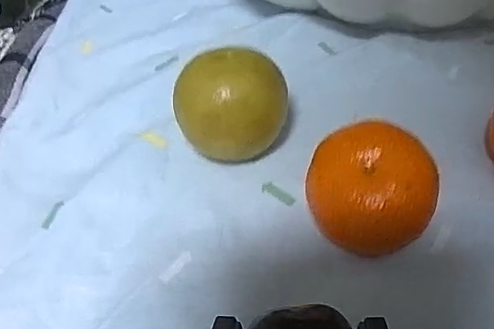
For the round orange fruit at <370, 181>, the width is four centimetres.
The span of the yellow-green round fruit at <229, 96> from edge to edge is five centimetres.
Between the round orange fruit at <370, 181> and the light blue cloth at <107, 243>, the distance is ten centimetres.
